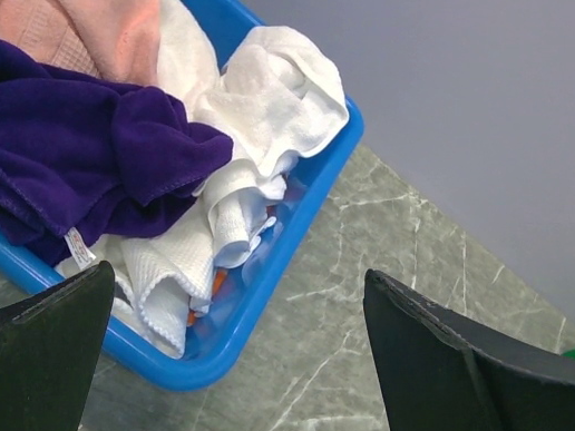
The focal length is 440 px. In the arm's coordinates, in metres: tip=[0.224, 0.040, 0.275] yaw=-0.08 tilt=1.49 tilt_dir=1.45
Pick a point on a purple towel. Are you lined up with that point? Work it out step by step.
Purple towel: at (51, 149)
Where the gripper would land if lowered straight down: (84, 410)
Error right in the picture ≈ -0.077 m
Error up in the picture ≈ 0.123 m
Picture right, in the arm's axes = (cos(yaw), sin(yaw)) = (cos(-0.08), sin(-0.08)) = (0.997, -0.080)
Picture up, in the arm's axes = (-sin(yaw), cos(yaw)) = (0.080, 0.997)
Move = error right · picture right + error up · picture up = -0.077 · (0.997, -0.080) + 0.123 · (0.080, 0.997) = (-0.067, 0.129) m
Target = tip + move = (0.224, 0.040) + (-0.067, 0.129) = (0.157, 0.169) m
Distance to move = √((-0.067)² + 0.129²) = 0.145 m
Lined up (within 0.02 m)? 0.145 ≥ 0.02, so no
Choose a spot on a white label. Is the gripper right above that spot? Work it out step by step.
White label: at (81, 253)
Where the gripper would land if lowered straight down: (84, 410)
Error right in the picture ≈ -0.042 m
Error up in the picture ≈ 0.064 m
Picture right, in the arm's axes = (cos(yaw), sin(yaw)) = (cos(-0.08), sin(-0.08)) = (0.997, -0.080)
Picture up, in the arm's axes = (-sin(yaw), cos(yaw)) = (0.080, 0.997)
Move = error right · picture right + error up · picture up = -0.042 · (0.997, -0.080) + 0.064 · (0.080, 0.997) = (-0.037, 0.067) m
Target = tip + move = (0.224, 0.040) + (-0.037, 0.067) = (0.187, 0.107) m
Distance to move = √((-0.037)² + 0.067²) = 0.077 m
Lined up (within 0.02 m)? 0.077 ≥ 0.02, so no
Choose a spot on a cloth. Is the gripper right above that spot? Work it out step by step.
Cloth: at (86, 17)
Where the gripper would land if lowered straight down: (84, 410)
Error right in the picture ≈ -0.084 m
Error up in the picture ≈ 0.216 m
Picture right, in the arm's axes = (cos(yaw), sin(yaw)) = (cos(-0.08), sin(-0.08)) = (0.997, -0.080)
Picture up, in the arm's axes = (-sin(yaw), cos(yaw)) = (0.080, 0.997)
Move = error right · picture right + error up · picture up = -0.084 · (0.997, -0.080) + 0.216 · (0.080, 0.997) = (-0.066, 0.222) m
Target = tip + move = (0.224, 0.040) + (-0.066, 0.222) = (0.158, 0.262) m
Distance to move = √((-0.066)² + 0.222²) = 0.232 m
Lined up (within 0.02 m)? 0.232 ≥ 0.02, so no
